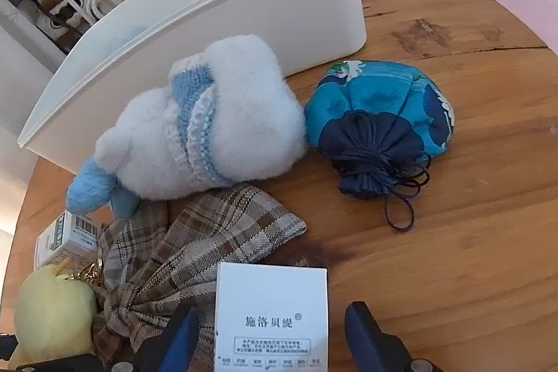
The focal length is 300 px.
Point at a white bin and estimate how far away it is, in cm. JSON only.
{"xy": [220, 12], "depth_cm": 14.2}
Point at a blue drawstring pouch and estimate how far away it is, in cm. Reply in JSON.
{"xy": [381, 120], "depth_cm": 12.3}
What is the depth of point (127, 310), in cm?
13.6
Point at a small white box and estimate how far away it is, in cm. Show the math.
Pixel: (272, 318)
Edge pixels: (214, 318), (328, 323)
Apparent size = sqrt((328 - 214)^2 + (323 - 318)^2) = 114 px
Physical size: about 3.9 cm
Distance from the camera = focal length * physical size / apparent size = 300 * 3.9 / 114 = 10.3 cm
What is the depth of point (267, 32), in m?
0.162
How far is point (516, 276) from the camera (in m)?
0.101
